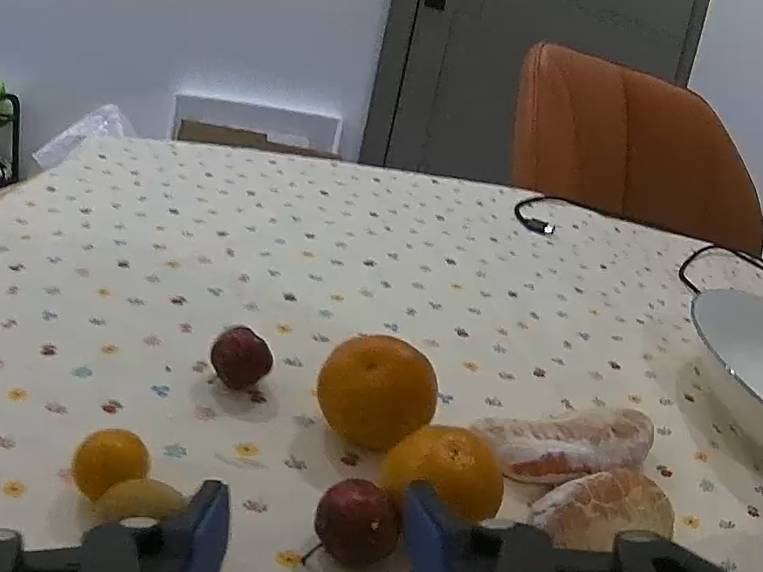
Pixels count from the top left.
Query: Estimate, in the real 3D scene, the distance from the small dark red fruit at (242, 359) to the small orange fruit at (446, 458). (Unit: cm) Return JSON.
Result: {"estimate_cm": 9.2}
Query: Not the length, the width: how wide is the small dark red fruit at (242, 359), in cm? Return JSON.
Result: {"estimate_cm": 2.2}
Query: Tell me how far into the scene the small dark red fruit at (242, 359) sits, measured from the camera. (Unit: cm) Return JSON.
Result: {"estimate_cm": 24.5}
